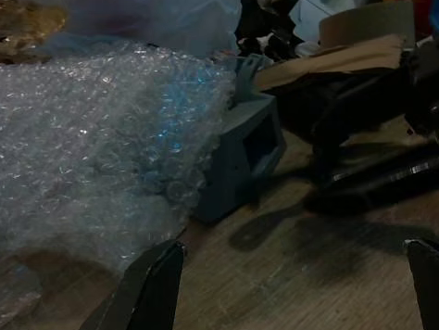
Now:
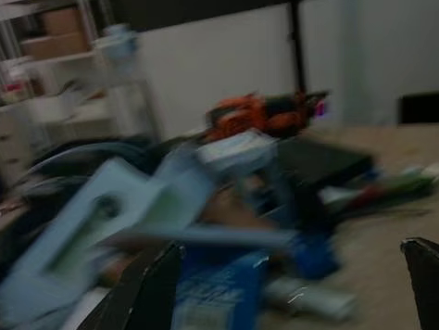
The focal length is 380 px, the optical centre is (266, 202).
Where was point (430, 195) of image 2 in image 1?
out of view
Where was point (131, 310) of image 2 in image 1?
on the gripper
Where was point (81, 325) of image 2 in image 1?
on the gripper
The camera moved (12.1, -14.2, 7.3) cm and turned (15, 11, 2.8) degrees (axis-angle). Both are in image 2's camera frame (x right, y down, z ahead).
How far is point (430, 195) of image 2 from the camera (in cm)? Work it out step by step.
Same point in image 1: out of view, so can't triangulate
Depth ≈ 44.8 cm
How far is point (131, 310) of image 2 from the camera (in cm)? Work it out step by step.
Same point in image 1: it moves with the camera, so can't triangulate
Depth ≈ 7.3 cm
